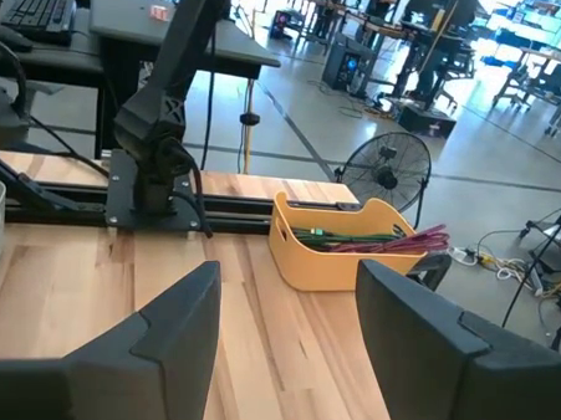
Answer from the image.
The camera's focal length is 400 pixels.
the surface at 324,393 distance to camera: 0.42m
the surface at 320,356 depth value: 0.45m
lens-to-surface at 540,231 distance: 2.86m
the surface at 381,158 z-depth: 2.31m
